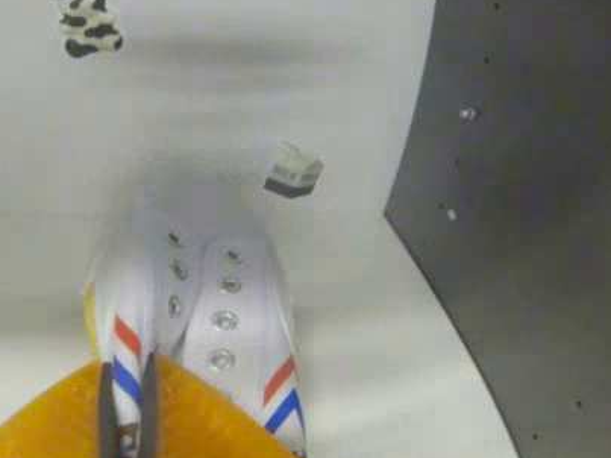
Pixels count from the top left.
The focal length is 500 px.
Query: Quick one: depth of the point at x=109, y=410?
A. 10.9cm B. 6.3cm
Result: A
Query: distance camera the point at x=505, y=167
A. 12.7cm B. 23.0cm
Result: B
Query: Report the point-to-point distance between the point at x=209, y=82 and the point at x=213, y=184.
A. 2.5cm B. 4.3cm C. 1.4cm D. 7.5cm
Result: D
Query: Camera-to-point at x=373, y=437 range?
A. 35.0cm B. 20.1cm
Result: B
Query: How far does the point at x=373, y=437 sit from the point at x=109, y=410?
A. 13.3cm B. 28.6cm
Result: A
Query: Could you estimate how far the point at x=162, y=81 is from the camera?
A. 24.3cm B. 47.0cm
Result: A
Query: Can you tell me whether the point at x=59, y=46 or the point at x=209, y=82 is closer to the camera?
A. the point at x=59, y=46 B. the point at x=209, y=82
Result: A
